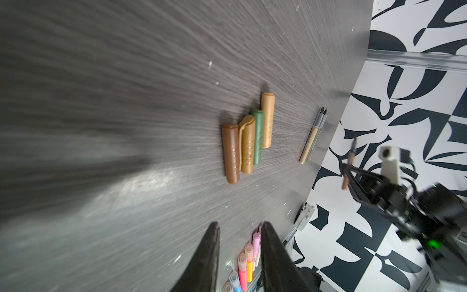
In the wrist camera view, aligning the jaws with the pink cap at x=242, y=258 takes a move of 0.7 cm right and 20.5 cm down.
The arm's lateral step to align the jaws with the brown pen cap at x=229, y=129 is 0.6 cm left.
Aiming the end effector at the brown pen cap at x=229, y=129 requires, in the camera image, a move up.
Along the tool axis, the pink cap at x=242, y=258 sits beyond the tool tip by 10.2 cm.
